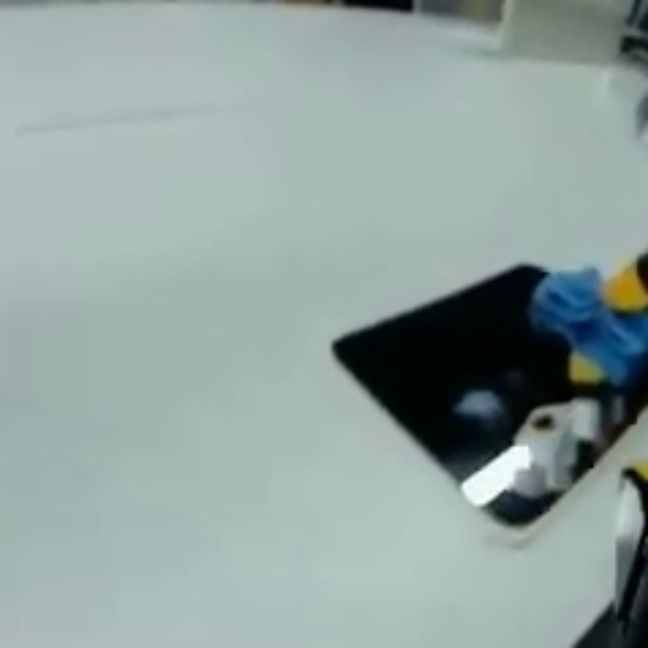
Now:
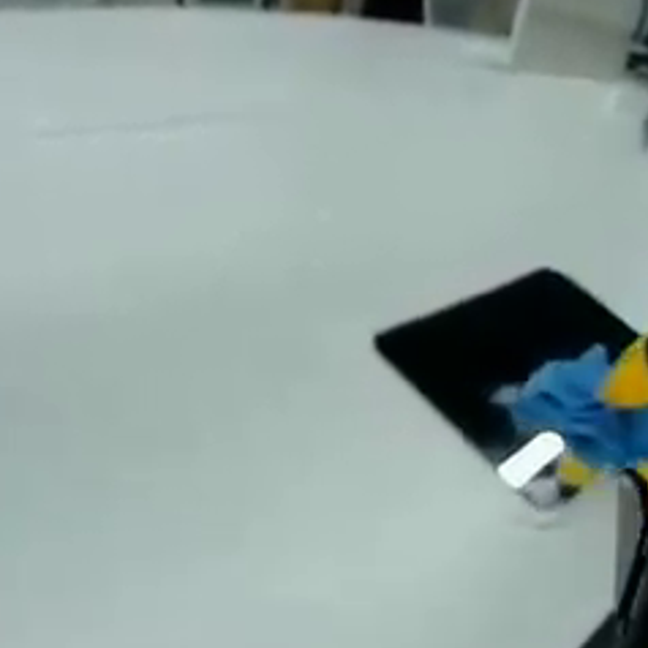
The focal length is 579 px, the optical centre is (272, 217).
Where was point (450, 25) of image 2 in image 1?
[440, 13]
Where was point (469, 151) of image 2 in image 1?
[457, 138]
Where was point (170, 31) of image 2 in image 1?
[156, 24]
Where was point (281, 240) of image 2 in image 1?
[259, 234]
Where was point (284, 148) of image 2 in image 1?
[266, 140]
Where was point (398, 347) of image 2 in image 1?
[376, 342]
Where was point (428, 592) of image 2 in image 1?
[401, 598]
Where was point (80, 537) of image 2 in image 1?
[44, 541]
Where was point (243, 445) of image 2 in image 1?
[212, 446]
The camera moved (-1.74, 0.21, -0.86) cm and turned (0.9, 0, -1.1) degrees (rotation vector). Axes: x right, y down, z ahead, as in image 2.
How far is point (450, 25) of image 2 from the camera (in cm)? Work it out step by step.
Same point in image 1: (440, 13)
Lens distortion: too large to triangulate
Estimated depth ≈ 172.0 cm
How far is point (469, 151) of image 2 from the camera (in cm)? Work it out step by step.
Same point in image 1: (457, 138)
Lens distortion: too large to triangulate
Estimated depth ≈ 71.4 cm
